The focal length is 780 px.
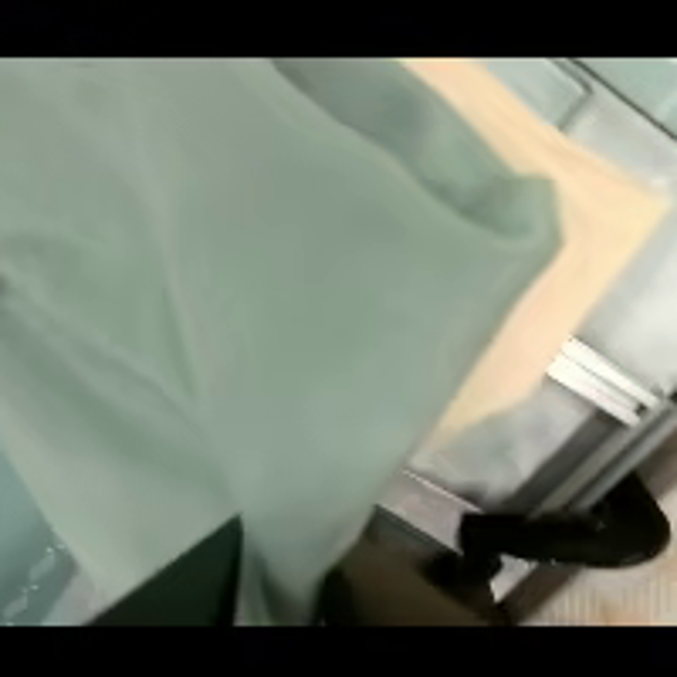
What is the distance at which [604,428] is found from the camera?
45.7 cm

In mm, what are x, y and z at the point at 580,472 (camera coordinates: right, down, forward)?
(142, 79, 467)

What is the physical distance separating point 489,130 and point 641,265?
0.364ft

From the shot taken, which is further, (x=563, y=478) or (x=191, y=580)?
(x=563, y=478)

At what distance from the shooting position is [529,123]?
0.39 m

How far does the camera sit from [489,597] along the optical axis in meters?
0.49

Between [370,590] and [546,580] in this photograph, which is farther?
[546,580]

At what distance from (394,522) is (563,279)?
0.17 m

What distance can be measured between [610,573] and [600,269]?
20.0cm

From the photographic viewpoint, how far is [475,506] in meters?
0.47

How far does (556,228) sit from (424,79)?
0.329 ft

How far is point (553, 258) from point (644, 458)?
14.2cm

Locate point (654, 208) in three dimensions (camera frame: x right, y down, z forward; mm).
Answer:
(158, -65, 411)

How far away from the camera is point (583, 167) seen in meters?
0.40

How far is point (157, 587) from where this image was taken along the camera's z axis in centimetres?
14.3

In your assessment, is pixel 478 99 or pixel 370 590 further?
pixel 478 99

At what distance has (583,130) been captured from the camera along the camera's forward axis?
0.40 m

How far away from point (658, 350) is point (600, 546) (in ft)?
0.41

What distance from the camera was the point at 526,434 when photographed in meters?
0.45

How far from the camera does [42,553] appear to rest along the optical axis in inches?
17.93

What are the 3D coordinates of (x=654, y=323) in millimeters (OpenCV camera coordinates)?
(169, -8, 435)
